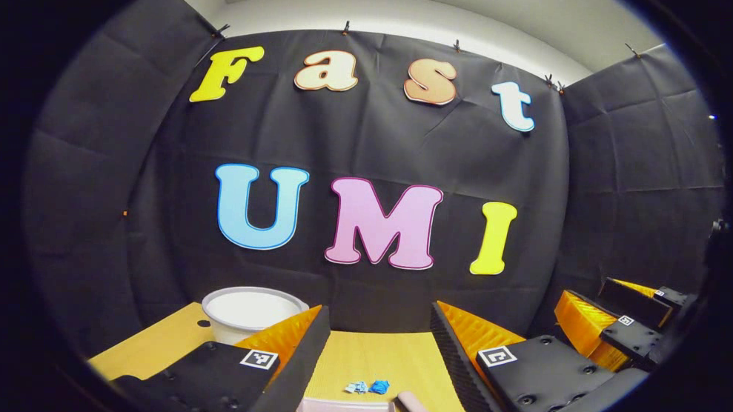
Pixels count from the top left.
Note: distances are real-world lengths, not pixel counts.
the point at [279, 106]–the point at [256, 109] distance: 3.5 inches
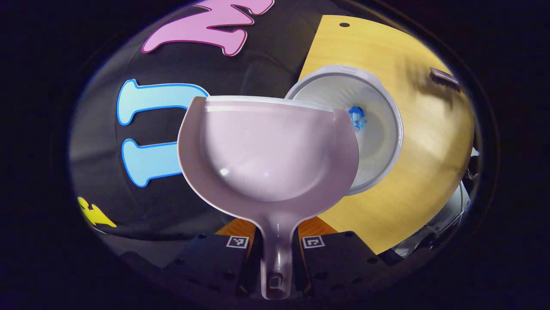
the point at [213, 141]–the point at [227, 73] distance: 6.4 inches
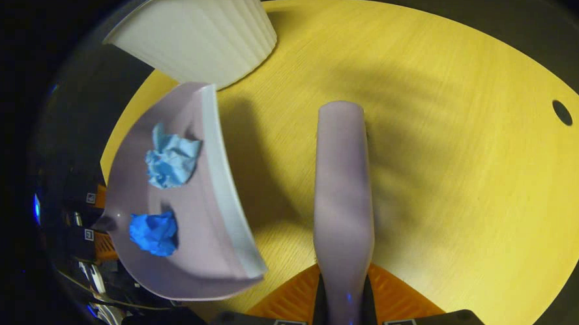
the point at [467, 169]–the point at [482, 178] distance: 1.0 inches
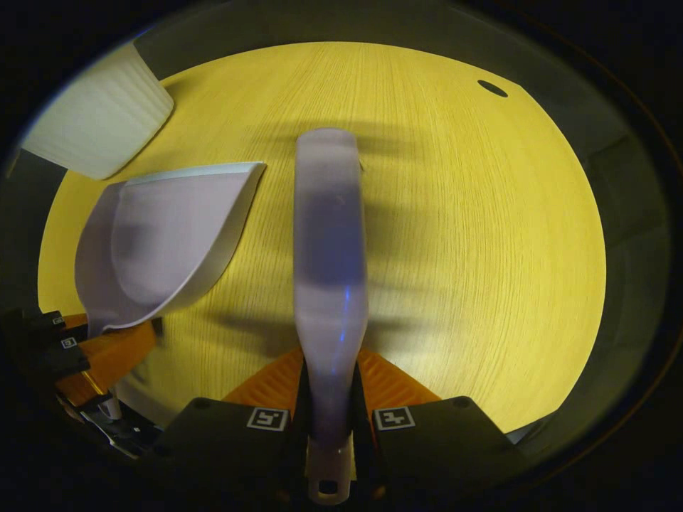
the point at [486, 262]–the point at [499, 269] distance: 0.6 inches
